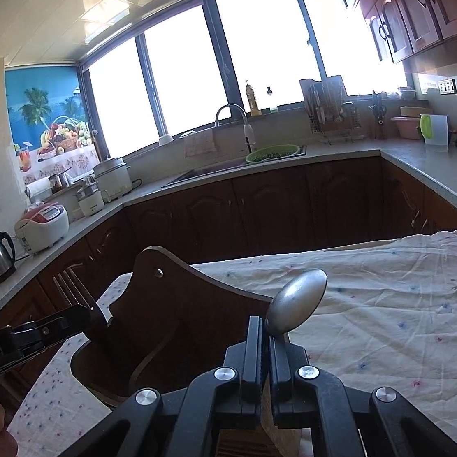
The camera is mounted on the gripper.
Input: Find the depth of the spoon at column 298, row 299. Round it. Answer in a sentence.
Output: The camera sees the spoon at column 298, row 299 at a depth of 10 centimetres.
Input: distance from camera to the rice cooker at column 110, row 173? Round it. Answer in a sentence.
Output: From the viewpoint of this photo, the rice cooker at column 110, row 173 is 149 centimetres away.
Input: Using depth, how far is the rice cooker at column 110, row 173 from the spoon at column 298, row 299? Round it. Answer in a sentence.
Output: From the rice cooker at column 110, row 173 to the spoon at column 298, row 299 it is 186 centimetres.
